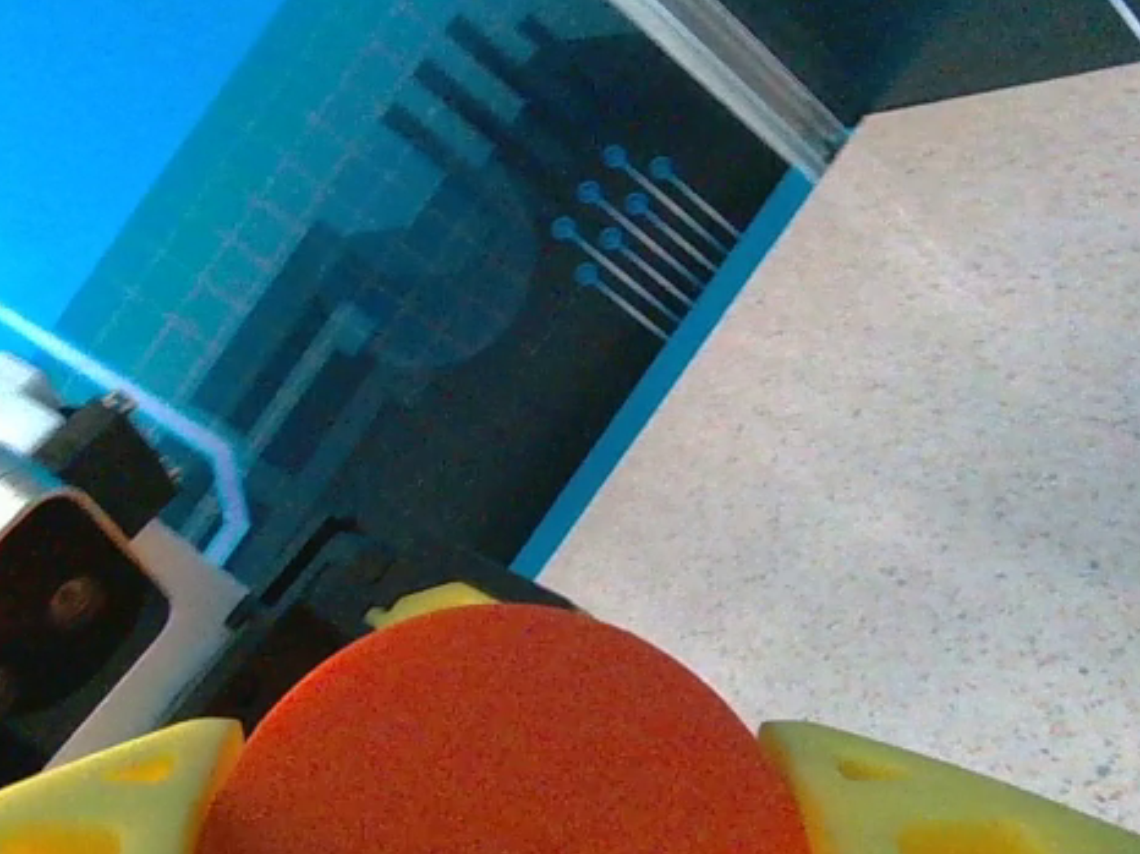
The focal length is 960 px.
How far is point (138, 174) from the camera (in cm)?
71.0
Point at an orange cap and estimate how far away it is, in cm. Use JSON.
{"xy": [500, 798], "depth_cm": 7.5}
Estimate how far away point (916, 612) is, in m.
0.433
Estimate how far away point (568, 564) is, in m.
0.732
